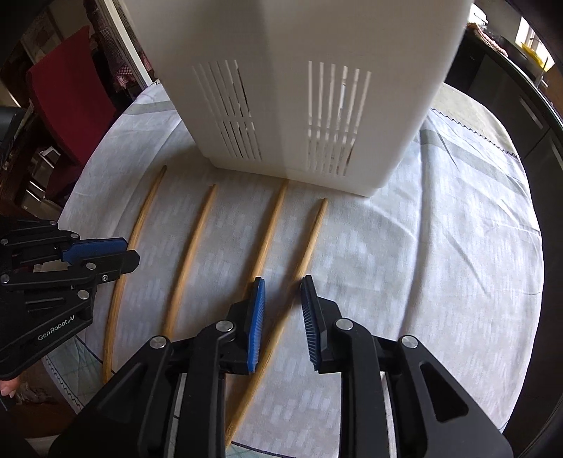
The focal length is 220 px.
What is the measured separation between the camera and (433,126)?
167mm

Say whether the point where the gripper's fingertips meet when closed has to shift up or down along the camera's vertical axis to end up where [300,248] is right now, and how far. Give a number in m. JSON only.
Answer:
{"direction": "up", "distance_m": 0.027}

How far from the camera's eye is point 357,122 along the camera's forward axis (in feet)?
0.275

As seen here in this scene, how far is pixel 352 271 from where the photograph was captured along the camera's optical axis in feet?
0.425

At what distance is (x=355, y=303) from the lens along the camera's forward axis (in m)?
0.122

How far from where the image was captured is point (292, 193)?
0.151 metres

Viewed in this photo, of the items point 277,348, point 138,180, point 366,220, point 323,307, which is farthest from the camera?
point 138,180

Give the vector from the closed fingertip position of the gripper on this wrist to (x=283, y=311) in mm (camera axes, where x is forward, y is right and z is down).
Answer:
(-5, 1, 11)

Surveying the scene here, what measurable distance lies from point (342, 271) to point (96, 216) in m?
0.237

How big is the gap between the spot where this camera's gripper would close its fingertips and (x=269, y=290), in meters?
0.008

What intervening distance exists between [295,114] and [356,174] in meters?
0.054

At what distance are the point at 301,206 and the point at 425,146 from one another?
0.138 meters

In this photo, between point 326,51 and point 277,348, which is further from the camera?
point 277,348

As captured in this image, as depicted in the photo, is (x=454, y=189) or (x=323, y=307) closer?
(x=323, y=307)

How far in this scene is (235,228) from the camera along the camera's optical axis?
0.480 ft

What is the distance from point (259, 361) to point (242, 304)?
47 mm

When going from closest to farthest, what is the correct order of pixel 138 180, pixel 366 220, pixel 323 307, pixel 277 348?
pixel 323 307, pixel 277 348, pixel 366 220, pixel 138 180

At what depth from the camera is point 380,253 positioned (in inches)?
5.16

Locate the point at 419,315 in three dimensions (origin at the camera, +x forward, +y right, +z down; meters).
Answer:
(0.113, 0.092, 0.054)

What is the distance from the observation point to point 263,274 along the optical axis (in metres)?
0.134

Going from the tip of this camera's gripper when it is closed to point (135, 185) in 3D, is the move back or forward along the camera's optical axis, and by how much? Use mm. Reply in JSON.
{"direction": "forward", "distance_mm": 43}

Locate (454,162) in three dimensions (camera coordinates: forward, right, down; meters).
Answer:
(0.150, 0.168, -0.067)

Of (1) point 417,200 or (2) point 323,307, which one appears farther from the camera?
(1) point 417,200

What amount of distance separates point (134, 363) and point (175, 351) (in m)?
0.018

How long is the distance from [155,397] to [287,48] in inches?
4.89

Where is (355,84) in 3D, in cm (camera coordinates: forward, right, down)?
(6.6, 2.9, -5.7)

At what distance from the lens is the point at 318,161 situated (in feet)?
0.399
